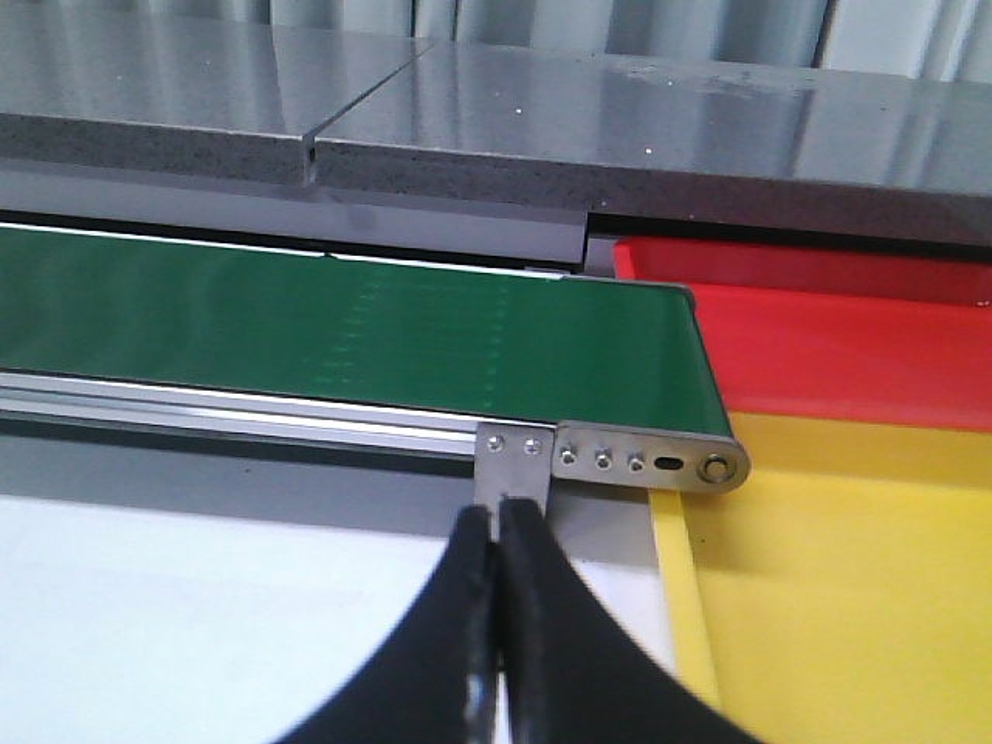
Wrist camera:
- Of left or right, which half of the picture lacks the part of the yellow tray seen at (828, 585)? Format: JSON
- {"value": "left"}
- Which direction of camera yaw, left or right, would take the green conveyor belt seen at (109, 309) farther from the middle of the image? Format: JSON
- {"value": "right"}
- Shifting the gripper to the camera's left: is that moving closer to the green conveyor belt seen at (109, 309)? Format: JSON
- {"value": "yes"}
